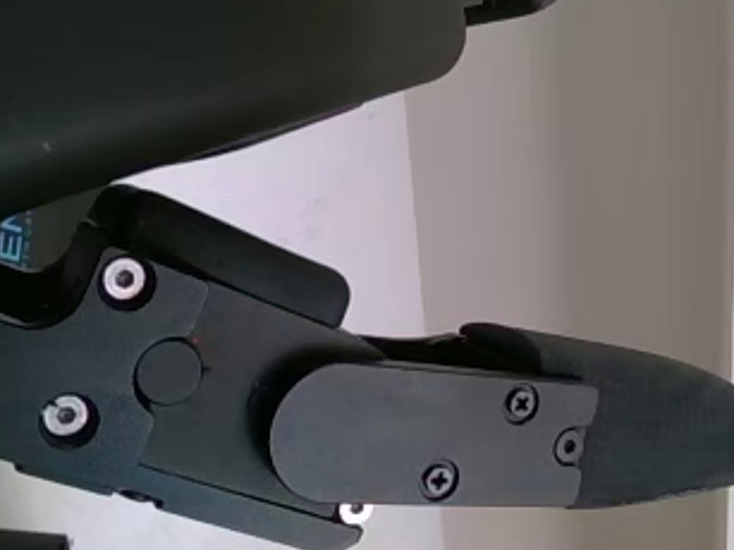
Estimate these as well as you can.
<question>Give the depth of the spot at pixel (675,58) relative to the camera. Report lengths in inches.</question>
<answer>19.8 inches</answer>
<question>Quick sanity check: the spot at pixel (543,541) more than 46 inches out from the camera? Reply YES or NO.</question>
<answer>NO</answer>
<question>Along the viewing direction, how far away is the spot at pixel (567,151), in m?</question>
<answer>0.546 metres</answer>
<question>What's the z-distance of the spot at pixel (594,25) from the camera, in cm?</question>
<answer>51.5 centimetres</answer>
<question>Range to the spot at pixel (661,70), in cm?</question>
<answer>50.9 centimetres</answer>
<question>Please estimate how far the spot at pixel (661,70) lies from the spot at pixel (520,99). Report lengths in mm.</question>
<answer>81 millimetres</answer>
